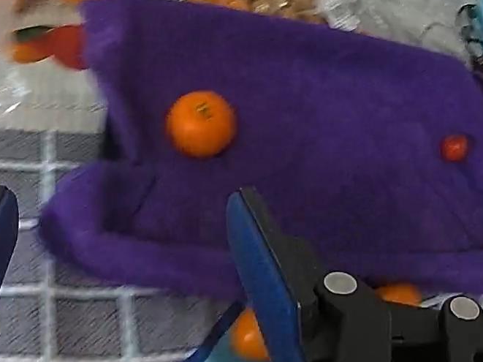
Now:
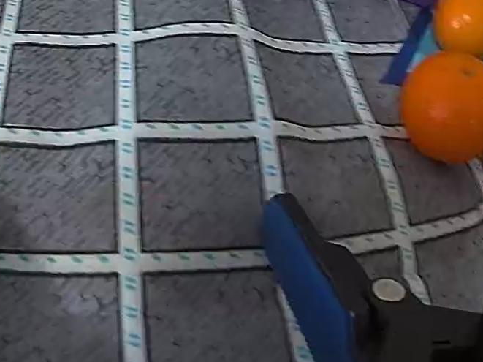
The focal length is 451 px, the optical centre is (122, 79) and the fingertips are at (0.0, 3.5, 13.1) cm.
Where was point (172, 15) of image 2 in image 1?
out of view
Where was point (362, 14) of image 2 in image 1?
[165, 324]
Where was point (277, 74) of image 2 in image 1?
out of view
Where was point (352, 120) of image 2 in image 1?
out of view
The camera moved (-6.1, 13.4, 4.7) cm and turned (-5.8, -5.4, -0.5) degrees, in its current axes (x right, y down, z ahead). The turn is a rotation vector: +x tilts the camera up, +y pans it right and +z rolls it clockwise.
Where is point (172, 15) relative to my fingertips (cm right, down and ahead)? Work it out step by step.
In image 1: out of view, so can't triangulate
Estimated depth ≈ 16.0 cm
Right of the camera = (x - centre x) × depth / focal length = (172 - 122) × 16.0 / 451 = 1.8 cm
Down from the camera = (y - centre y) × depth / focal length = (15 - 79) × 16.0 / 451 = -2.3 cm
Offset = (right, down, depth) - fingertips = (1.8, -2.3, 16.0) - (0.0, 3.5, 13.1) = (1.8, -5.8, 2.9) cm
Would the fingertips close on that exact spot? no
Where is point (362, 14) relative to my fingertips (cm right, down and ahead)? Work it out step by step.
In image 1: (165, 324)
Lens distortion: too large to triangulate
Estimated depth ≈ 17.1 cm
Right of the camera ≈ 10.2 cm
Down from the camera ≈ -2.8 cm
Offset = (right, down, depth) - fingertips = (10.2, -2.8, 17.1) - (0.0, 3.5, 13.1) = (10.2, -6.3, 4.0) cm
Would the fingertips close on that exact spot? no
